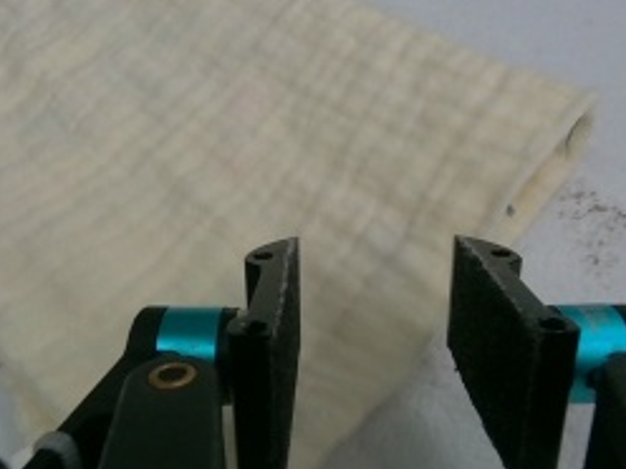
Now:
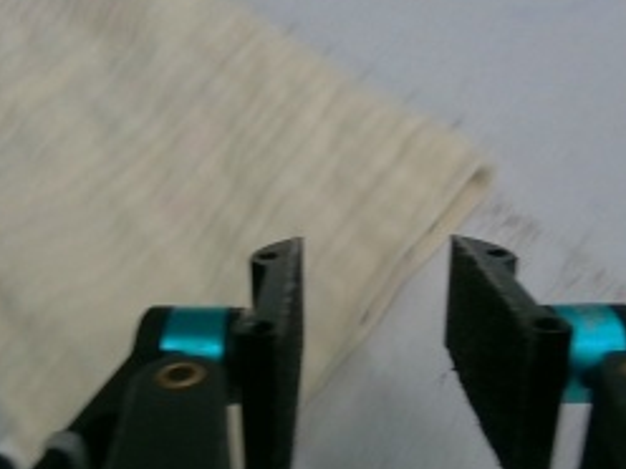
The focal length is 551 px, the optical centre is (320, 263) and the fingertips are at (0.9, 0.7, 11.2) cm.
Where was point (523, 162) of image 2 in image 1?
[611, 140]
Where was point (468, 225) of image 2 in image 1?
[548, 210]
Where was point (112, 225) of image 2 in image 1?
[163, 195]
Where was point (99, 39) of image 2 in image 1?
out of view
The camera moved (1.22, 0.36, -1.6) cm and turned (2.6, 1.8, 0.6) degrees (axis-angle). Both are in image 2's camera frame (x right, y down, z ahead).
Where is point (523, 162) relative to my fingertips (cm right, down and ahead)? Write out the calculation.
Match in image 1: (611, 140)
Lens distortion: small
Corrected for the turn = (611, 140) rotated by (-2.6, -1.8, -0.6) degrees = (586, 165)
Shift in x = 586 - 523 = 63 px
Pixels from centre = 586 - 320 = 266 px
Depth = (focal length · move right - pixels from centre · move ahead) / shift = (551 · 1.22 - 266 · (-1.6)) / 63 = (672.22 - (-425.6)) / 63 = 1097.82 / 63 = 17.4 cm
Right of the camera = (x - centre x) · depth / focal length = (523 - 320) · 17.4 / 551 = 6.4 cm
Down from the camera = (y - centre y) · depth / focal length = (162 - 263) · 17.4 / 551 = -3.2 cm
Offset = (right, down, depth) - fingertips = (6.4, -3.2, 17.4) - (0.9, 0.7, 11.2) = (5.5, -3.9, 6.2) cm
Between the fingers? no
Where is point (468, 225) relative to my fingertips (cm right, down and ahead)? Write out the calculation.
Match in image 1: (548, 210)
Lens distortion: small
Corrected for the turn = (548, 210) rotated by (-2.6, -1.8, -0.6) degrees = (527, 233)
Shift in x = 527 - 468 = 59 px
Pixels from centre = 527 - 320 = 207 px
Depth = (focal length · move right - pixels from centre · move ahead) / shift = (551 · 1.22 - 207 · (-1.6)) / 59 = (672.22 - (-331.2)) / 59 = 1003.42 / 59 = 17.0 cm
Right of the camera = (x - centre x) · depth / focal length = (468 - 320) · 17.0 / 551 = 4.6 cm
Down from the camera = (y - centre y) · depth / focal length = (225 - 263) · 17.0 / 551 = -1.2 cm
Offset = (right, down, depth) - fingertips = (4.6, -1.2, 17.0) - (0.9, 0.7, 11.2) = (3.7, -1.9, 5.8) cm
Between the fingers? no
